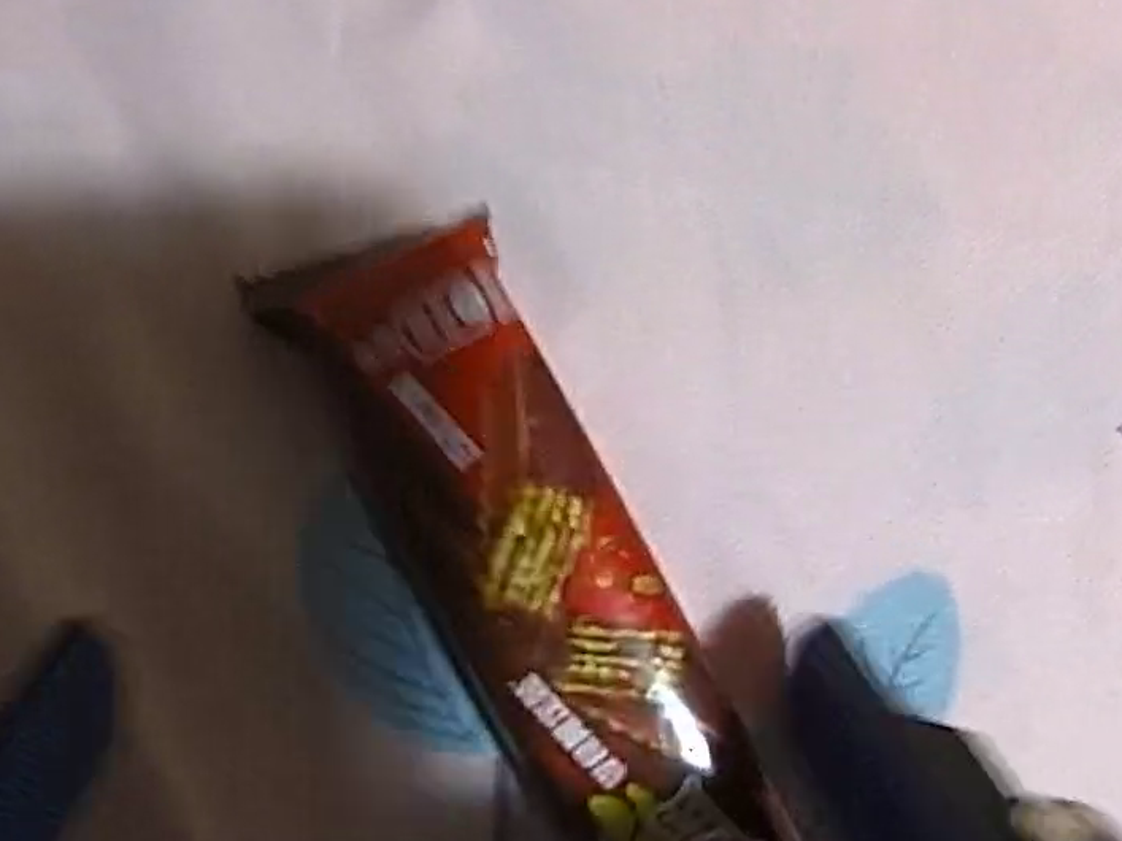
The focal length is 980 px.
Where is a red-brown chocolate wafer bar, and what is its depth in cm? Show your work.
Location: (561, 627)
Edges: (467, 683), (664, 577)
Size in the image = √((664 - 467)² + (683 - 577)²) = 224 px
Real size ≈ 2.8 cm
Distance from the camera = focal length · real size / size in the image = 980 · 2.8 / 224 = 12.2 cm
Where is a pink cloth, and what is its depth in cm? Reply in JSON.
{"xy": [767, 40], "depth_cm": 14.7}
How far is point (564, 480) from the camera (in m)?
0.118
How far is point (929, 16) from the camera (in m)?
0.147
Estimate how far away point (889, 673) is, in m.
0.125
